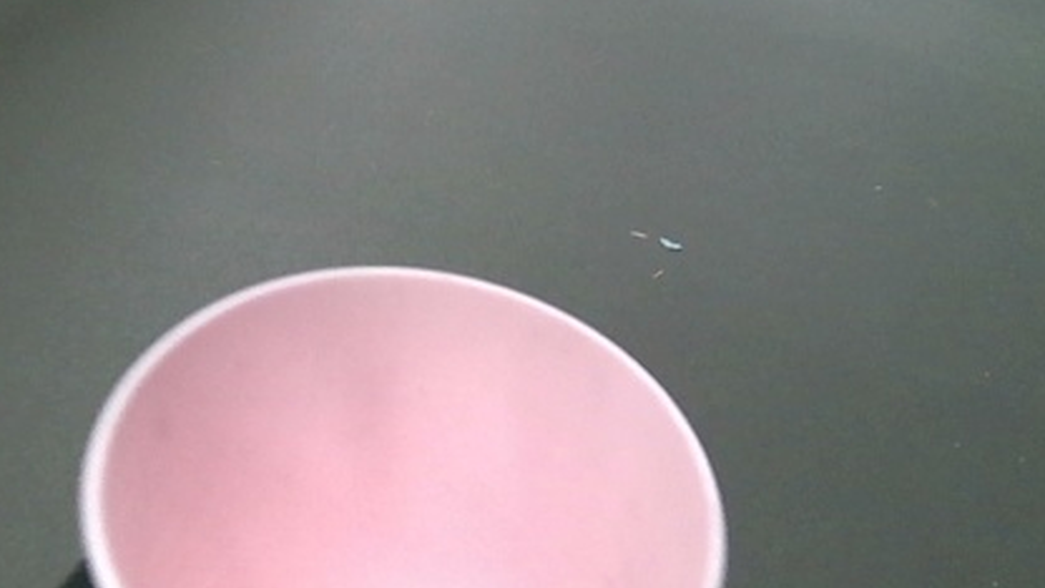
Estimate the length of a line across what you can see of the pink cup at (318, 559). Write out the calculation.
Actual span ≈ 7.0 cm
Opposite edges: (89, 559), (722, 559)
Span in pixels = 722 − 89 = 633 px
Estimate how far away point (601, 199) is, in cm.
33.0
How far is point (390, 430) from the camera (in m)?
0.155
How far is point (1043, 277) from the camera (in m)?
0.337
